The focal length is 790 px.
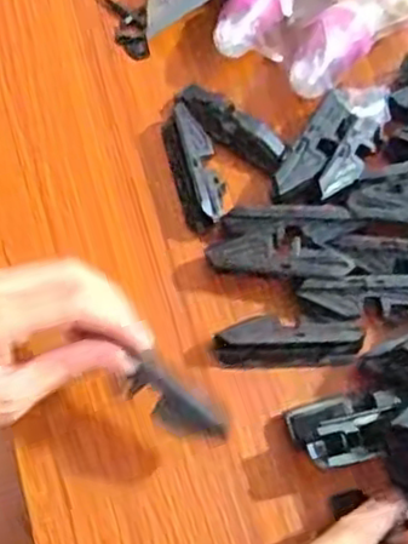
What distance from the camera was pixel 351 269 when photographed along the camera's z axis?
390 mm

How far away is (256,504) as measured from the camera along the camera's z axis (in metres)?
0.370

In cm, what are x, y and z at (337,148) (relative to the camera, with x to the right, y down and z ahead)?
(6.9, -6.5, 41.9)

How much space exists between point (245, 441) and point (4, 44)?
0.268 metres

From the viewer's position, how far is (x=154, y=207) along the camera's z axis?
17.29 inches

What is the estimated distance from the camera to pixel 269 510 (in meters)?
0.370

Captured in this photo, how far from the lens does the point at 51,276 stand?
0.319 metres

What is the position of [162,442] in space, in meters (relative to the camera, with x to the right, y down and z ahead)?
(-0.020, 0.082, 0.373)

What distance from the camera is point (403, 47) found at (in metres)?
0.458

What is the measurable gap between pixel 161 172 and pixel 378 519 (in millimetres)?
214

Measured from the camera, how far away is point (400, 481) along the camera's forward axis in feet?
1.220

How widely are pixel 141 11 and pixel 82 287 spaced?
22.0 cm

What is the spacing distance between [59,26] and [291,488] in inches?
11.57

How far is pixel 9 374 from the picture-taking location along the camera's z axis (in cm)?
31.5

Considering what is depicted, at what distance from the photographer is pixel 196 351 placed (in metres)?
0.399

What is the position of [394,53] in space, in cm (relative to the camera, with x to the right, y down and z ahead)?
(10.8, -12.4, 46.1)
